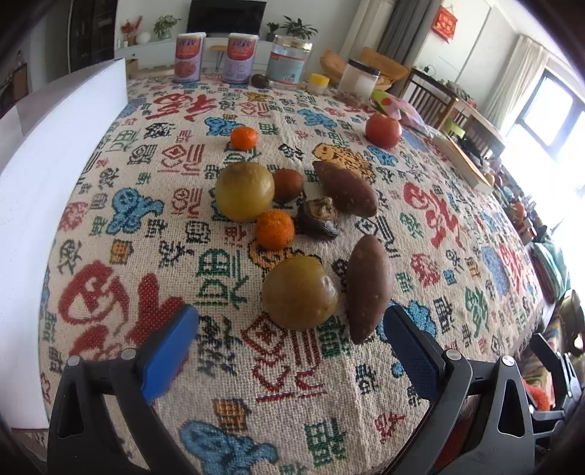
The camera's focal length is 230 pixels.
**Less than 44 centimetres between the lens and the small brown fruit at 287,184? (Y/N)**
Y.

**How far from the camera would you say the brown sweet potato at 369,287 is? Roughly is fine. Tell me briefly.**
I'd estimate 15 centimetres.

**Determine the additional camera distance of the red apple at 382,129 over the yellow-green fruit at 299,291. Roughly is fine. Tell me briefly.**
20 centimetres.

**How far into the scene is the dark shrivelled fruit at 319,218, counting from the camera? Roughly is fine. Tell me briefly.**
Maybe 19 centimetres.

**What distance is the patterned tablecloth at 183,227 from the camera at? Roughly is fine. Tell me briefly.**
It's 18 centimetres away.

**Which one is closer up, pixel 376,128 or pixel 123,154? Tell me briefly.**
Closer: pixel 123,154

